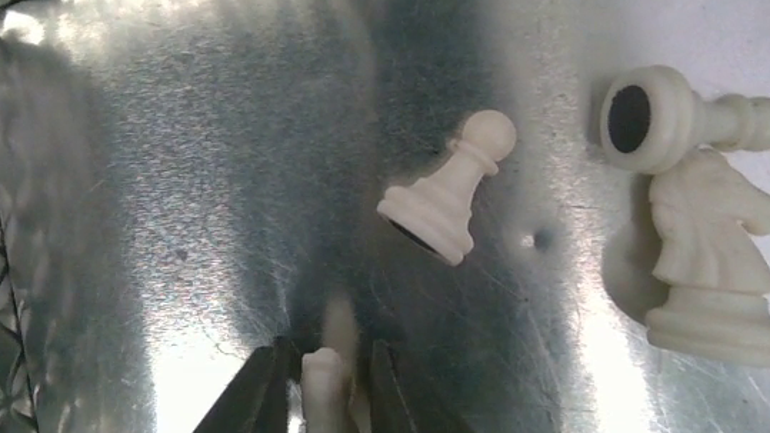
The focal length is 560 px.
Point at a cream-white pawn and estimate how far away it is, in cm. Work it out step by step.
Pixel: (432, 207)
Opposite edges: (413, 239), (506, 117)
Span in pixels = sqrt((506 - 413)**2 + (239 - 117)**2) = 153 px
Real span ~ 2.5 cm
Depth = focal length * real span / span in pixels = 560 * 2.5 / 153 = 9.2 cm
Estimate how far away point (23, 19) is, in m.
0.105
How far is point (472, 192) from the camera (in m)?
0.088
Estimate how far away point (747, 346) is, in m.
0.076
